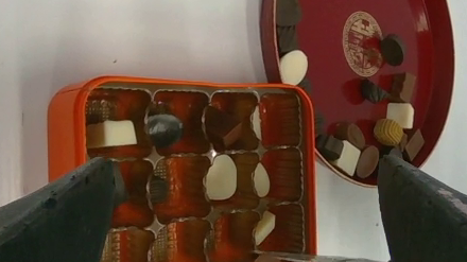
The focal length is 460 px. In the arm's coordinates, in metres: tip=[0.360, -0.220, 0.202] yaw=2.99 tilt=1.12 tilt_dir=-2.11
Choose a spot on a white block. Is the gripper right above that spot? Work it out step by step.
White block: at (113, 133)
Going straight down, the gripper lands at: (65, 160)
Offset right in the image ≈ 0.018 m
Offset up in the image ≈ 0.017 m
Image right, in the arm's axes = (cos(yaw), sin(yaw)) = (cos(2.99), sin(2.99)) = (-0.989, 0.151)
Image up, in the arm's axes = (-sin(yaw), cos(yaw)) = (-0.151, -0.989)
Move = offset right × image right + offset up × image up = 0.018 × (-0.989, 0.151) + 0.017 × (-0.151, -0.989) = (-0.020, -0.014) m
Goal = tip + move = (0.360, -0.220) + (-0.020, -0.014) = (0.340, -0.234) m
Length of the move = √((-0.020)² + (-0.014)²) = 0.024 m
Lined up (within 0.02 m)? 0.024 ≥ 0.02, so no
